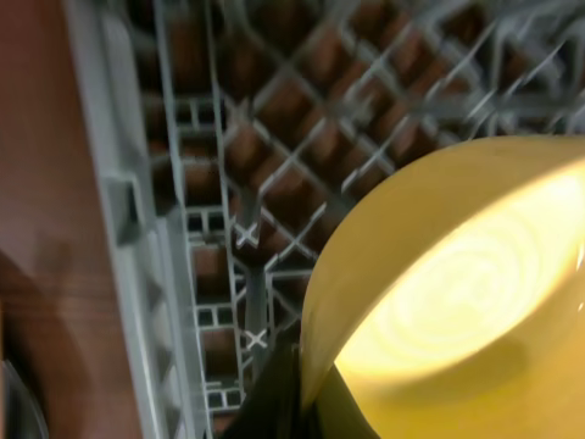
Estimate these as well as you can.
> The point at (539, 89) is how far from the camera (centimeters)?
25.2 centimeters.
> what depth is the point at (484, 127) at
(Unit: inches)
10.0 inches.
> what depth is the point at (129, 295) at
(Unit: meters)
0.176 meters.
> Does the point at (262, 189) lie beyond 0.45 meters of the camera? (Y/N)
N.
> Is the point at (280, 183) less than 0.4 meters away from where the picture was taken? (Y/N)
Y.
